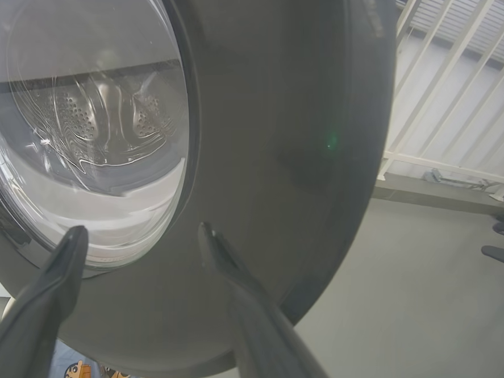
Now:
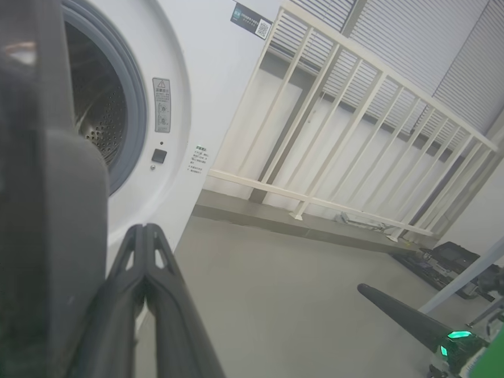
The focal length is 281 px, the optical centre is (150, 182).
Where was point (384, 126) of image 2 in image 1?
[491, 62]
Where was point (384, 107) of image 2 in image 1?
[491, 38]
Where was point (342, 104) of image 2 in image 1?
[435, 40]
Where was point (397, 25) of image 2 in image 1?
out of view
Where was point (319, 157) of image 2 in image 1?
[406, 105]
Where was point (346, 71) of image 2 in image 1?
out of view
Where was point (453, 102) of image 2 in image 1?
out of view
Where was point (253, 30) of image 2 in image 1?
out of view
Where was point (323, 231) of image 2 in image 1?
[411, 191]
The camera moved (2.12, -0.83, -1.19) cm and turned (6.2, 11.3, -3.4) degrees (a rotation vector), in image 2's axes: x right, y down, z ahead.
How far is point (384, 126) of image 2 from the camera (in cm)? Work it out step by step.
Same point in image 1: (491, 62)
Lens distortion: too large to triangulate
Depth by eye ≈ 145.8 cm
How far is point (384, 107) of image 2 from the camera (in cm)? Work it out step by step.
Same point in image 1: (491, 38)
Lens distortion: too large to triangulate
Depth by eye ≈ 140.0 cm
